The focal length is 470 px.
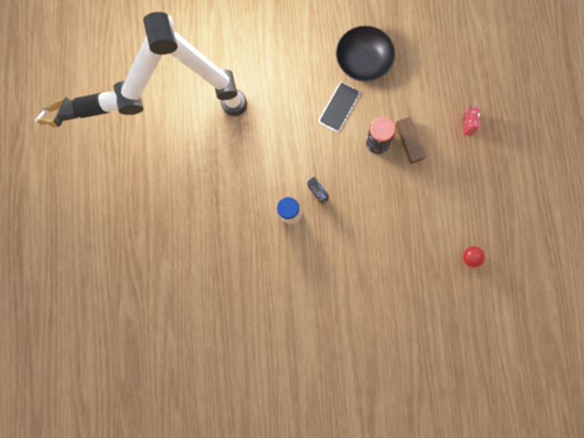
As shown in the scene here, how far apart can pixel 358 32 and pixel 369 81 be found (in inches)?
7.05

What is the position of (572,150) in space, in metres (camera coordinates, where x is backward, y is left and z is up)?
(-1.443, -0.903, 0.220)

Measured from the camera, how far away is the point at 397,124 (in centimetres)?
146.2

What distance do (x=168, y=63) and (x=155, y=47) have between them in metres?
0.542

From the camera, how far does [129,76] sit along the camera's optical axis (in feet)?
3.884

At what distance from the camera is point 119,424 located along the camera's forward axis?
56.75 inches

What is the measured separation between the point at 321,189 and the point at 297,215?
105 mm

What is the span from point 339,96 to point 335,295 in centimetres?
63.7

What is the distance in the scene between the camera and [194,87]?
156.9 centimetres

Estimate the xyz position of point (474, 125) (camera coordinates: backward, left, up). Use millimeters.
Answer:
(-1396, -558, 286)

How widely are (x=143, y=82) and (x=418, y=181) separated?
0.844 meters

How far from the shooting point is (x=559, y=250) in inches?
55.31

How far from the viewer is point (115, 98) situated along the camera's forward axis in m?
1.249

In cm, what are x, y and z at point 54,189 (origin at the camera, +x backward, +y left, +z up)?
(-155.7, 75.1, 9.5)

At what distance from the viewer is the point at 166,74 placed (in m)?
1.582

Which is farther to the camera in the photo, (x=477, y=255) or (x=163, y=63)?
(x=163, y=63)

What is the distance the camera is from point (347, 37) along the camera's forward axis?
1511 mm

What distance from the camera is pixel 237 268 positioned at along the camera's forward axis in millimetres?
1477

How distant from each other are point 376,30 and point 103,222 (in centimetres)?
106.3
